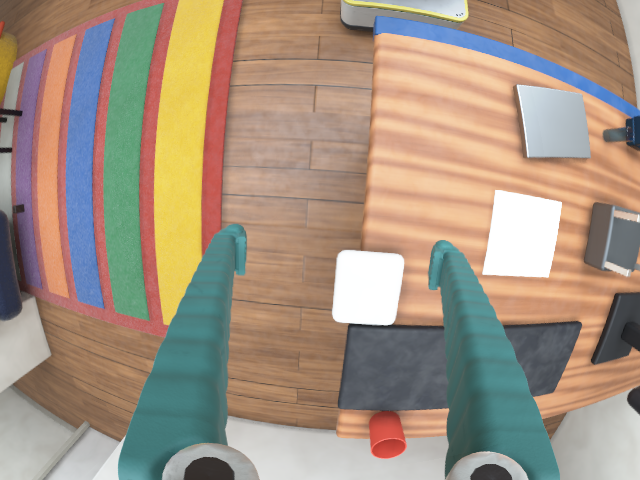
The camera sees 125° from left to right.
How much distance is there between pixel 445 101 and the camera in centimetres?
49.3

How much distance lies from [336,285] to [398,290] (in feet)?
0.39

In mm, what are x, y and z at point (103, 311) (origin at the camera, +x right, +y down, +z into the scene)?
(-1386, 458, 1479)

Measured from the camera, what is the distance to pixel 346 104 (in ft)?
3.90

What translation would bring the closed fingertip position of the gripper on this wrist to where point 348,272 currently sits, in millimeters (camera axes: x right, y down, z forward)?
(33, 46, 235)

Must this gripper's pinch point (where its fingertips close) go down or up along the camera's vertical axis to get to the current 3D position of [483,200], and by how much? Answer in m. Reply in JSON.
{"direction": "up", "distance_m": 0.094}

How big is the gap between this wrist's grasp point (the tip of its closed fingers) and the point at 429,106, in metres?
0.39

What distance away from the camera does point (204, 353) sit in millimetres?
83

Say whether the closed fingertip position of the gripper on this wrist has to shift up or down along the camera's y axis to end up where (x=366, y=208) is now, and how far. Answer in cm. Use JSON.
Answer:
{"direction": "up", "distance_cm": 7.4}

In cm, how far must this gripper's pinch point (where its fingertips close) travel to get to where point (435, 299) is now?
37.0

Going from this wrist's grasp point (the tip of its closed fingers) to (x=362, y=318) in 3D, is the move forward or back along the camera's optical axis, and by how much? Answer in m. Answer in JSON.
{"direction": "forward", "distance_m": 0.253}

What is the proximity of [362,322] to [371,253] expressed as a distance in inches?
5.51

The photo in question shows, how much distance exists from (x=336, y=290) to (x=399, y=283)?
0.12 meters

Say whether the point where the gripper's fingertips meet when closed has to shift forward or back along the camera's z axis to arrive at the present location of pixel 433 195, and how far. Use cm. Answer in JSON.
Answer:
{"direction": "forward", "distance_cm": 23.0}

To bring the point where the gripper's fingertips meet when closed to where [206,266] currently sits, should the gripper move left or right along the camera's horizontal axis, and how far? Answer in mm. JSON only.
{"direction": "left", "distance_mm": 90}

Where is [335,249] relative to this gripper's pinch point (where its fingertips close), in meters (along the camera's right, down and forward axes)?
(0.051, 0.029, 1.023)

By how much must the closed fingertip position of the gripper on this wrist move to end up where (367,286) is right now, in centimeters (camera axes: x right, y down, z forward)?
(7.0, 7.3, 23.8)

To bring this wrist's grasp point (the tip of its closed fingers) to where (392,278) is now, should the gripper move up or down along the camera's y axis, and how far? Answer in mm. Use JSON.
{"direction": "down", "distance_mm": 58}

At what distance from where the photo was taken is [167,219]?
131.7 centimetres

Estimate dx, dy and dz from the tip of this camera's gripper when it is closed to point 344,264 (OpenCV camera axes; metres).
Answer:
(0.025, 0.031, 0.233)
